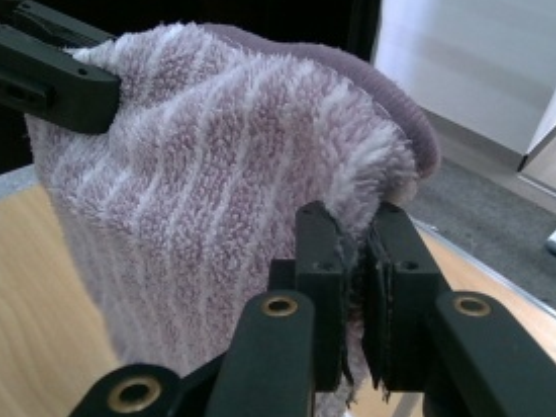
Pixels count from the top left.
### Depth estimate for point (445, 171), please. (Unit: metres) Format: JSON
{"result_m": 1.58}

### Roughly how far is point (219, 55) from point (445, 171) in the actual scene? (Unit: metres) Format: JSON
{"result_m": 1.59}

### does point (478, 43) sit further than 0.6 m away from the lens
Format: JSON
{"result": true}

### Can you tell how far point (459, 199) is from the camera? (Unit: metres) Format: JSON
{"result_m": 1.47}

### What depth does the camera see point (219, 55) at? (Unit: metres) Format: JSON
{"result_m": 0.13}

### Say whether point (528, 158) is located less than 0.7 m from the camera that shot this. Format: JSON
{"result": false}

